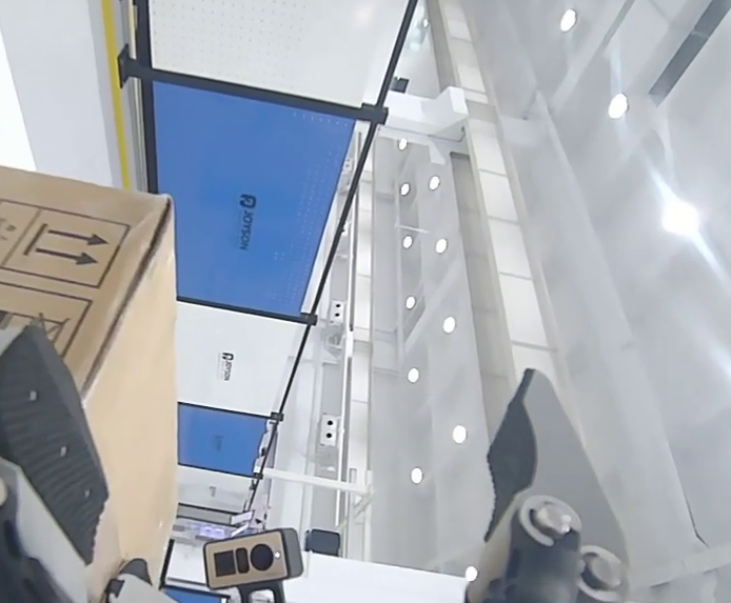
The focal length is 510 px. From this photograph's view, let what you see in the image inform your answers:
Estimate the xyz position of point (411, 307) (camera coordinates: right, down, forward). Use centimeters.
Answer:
(70.5, 11.7, 833.2)

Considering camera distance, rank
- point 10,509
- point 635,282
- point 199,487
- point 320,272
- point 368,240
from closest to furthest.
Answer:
point 10,509 → point 320,272 → point 199,487 → point 635,282 → point 368,240

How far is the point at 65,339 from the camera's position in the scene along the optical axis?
131mm

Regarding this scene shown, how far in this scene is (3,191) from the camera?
0.165 metres

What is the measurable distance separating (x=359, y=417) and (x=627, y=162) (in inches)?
178.67

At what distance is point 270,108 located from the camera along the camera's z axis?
2.261 m

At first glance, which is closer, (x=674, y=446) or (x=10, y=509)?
(x=10, y=509)

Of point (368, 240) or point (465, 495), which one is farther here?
point (368, 240)

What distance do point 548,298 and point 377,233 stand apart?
3025 mm

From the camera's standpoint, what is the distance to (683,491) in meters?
5.354

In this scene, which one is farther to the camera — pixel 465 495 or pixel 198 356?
pixel 465 495

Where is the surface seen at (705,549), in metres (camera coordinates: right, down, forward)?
(3.194, 2.347, 5.023)

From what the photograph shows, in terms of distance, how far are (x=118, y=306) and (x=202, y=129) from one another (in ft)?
7.877

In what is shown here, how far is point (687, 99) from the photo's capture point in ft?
19.791

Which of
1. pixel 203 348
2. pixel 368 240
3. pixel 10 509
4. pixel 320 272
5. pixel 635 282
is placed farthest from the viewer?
pixel 368 240

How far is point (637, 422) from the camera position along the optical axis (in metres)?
5.845

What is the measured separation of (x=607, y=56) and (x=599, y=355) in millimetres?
3563

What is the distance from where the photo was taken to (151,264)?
169 millimetres

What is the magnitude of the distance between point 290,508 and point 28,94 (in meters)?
6.098

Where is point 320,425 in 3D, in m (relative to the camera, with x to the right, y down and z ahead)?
(-0.612, 1.778, 7.126)

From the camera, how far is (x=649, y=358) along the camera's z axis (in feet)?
19.785

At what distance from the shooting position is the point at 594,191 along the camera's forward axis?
690.2 cm

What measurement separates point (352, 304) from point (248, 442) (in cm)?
403.3
